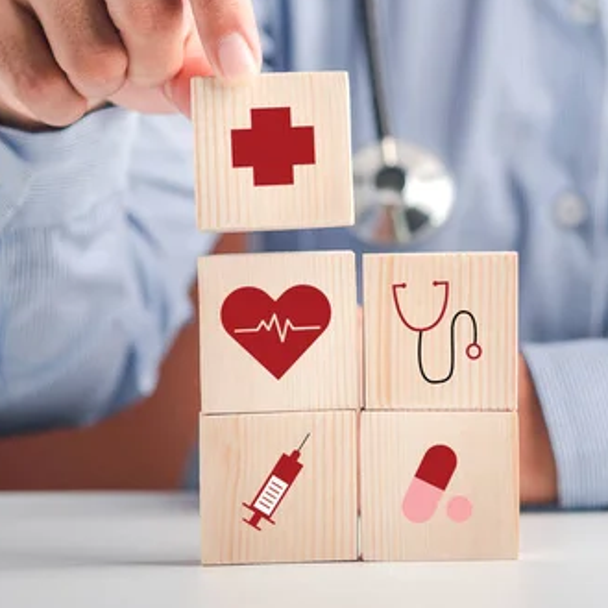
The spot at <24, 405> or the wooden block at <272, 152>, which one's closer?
The nearer one is the wooden block at <272, 152>.
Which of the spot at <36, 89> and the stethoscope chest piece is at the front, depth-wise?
The spot at <36, 89> is in front.
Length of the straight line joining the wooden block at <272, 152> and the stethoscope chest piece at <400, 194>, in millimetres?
My estimate is 257 mm.
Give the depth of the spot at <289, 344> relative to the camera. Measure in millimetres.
Roughly 523 mm from the viewpoint.
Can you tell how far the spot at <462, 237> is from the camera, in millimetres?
The camera is 811 mm from the spot at <462, 237>.
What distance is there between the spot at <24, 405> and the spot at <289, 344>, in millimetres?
Around 265 mm, point to point.
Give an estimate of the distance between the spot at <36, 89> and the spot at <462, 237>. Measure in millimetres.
Approximately 271 mm.
